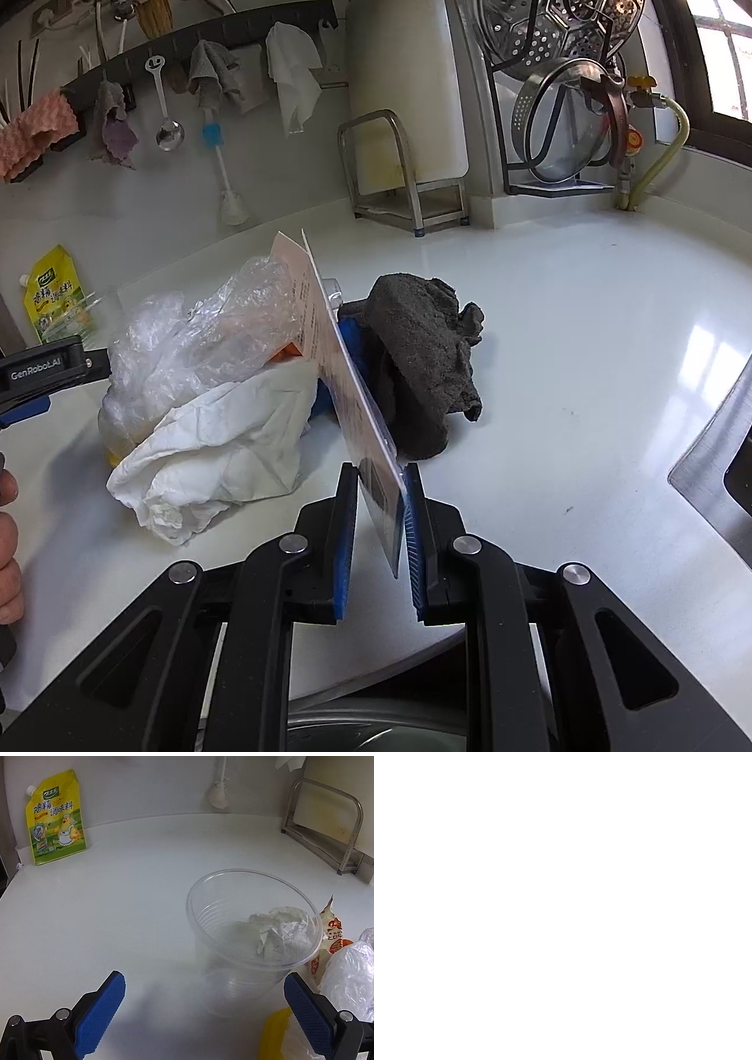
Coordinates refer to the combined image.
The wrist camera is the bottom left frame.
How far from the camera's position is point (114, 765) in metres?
0.294

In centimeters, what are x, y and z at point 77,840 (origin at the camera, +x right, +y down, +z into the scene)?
(-22.2, -13.6, 34.0)

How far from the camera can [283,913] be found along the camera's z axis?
0.165m

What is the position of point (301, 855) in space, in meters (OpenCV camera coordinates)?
(0.246, -0.118, 0.371)

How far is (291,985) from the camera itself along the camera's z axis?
0.094 meters

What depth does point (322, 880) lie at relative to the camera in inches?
11.70

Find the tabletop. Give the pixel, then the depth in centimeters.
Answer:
(108,911), 22.7 centimeters

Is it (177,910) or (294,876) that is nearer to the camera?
(177,910)

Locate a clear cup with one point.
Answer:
(237, 960)

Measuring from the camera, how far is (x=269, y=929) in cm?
14.8

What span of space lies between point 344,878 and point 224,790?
321 millimetres

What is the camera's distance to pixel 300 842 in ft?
1.374

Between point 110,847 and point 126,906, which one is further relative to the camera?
point 110,847

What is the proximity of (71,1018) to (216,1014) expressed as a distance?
0.367 feet

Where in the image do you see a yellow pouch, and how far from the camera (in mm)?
[54,817], 300 mm

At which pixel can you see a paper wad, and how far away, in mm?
(282, 932), 145 mm

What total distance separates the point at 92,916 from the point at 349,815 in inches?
18.51

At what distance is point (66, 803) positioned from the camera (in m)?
0.296

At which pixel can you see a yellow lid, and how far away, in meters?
(272,1050), 0.099 meters

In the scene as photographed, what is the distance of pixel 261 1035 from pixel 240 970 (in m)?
0.064

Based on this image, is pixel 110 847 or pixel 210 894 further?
pixel 110 847

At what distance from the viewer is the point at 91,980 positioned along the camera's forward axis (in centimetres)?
15.8
